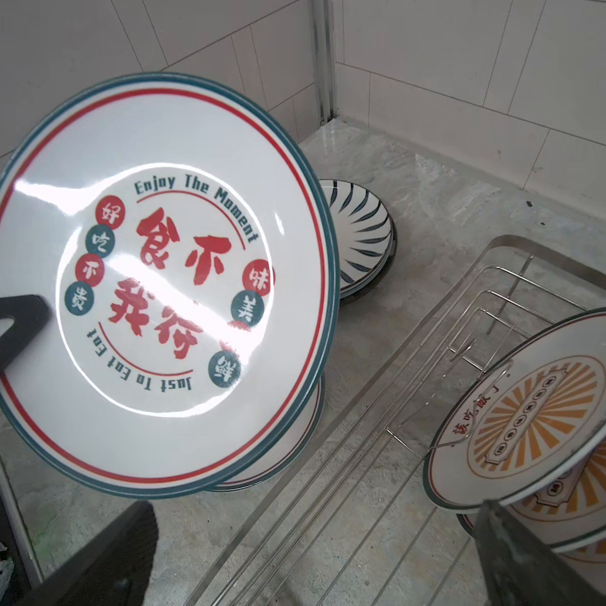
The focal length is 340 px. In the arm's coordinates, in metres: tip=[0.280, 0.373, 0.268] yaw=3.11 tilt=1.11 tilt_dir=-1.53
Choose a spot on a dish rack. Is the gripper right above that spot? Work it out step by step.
Dish rack: pixel (346, 535)
Spot straight below the gripper: (349, 567)
Offset right in the picture ≈ -0.002 m
Offset up in the picture ≈ 0.023 m
Picture right, in the arm's axes = (cos(yaw), sin(yaw)) = (cos(3.11), sin(3.11)) = (-1.000, 0.032)
Picture up, in the arm's axes = (-sin(yaw), cos(yaw)) = (-0.032, -1.000)
Move = offset right · picture right + offset up · picture up = -0.002 · (-1.000, 0.032) + 0.023 · (-0.032, -1.000) = (0.001, -0.023) m
Goal = tip + move = (0.280, 0.373) + (0.001, -0.023) = (0.281, 0.350) m
Length of the move = √(0.001² + (-0.023)²) = 0.023 m
Lined up (within 0.02 m)? 0.023 ≥ 0.02, so no
